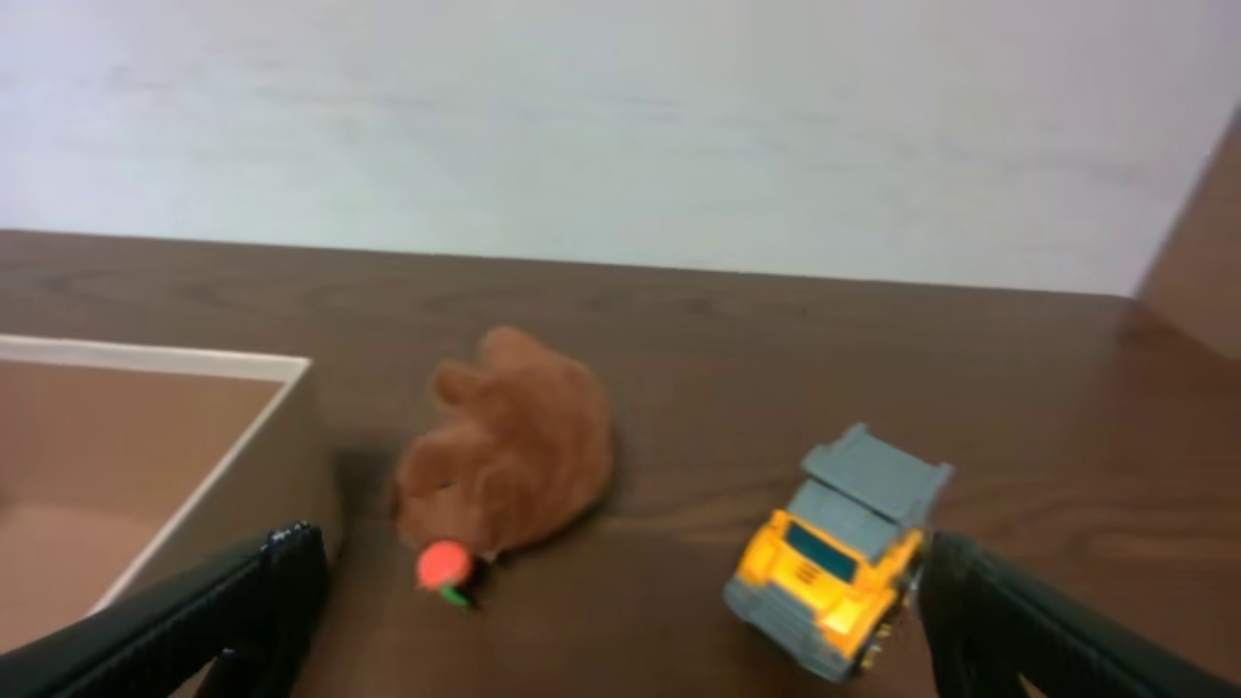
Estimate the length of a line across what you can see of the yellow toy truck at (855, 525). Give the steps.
Actual size ≈ 10.2 cm
Edges: (785, 646), (899, 450)
Apparent size = √((899 - 785)² + (646 - 450)²) = 227 px
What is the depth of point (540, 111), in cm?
54.2
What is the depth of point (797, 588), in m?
0.249
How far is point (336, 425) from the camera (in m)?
0.381
